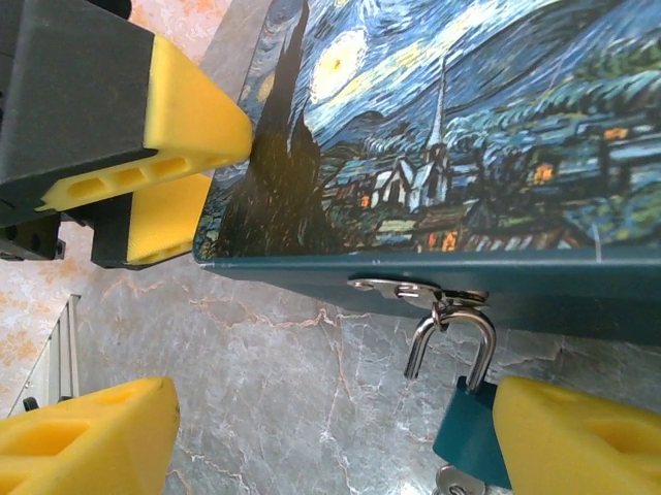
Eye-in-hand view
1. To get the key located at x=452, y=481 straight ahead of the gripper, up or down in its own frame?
Down.
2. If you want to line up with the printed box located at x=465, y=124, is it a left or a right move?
Right.
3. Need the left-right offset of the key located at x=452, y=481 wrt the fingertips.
Right 37 millimeters.
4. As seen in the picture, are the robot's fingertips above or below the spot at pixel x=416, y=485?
Above.
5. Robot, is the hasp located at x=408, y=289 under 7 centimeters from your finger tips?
Yes.
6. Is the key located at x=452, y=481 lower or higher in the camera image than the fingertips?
Lower.
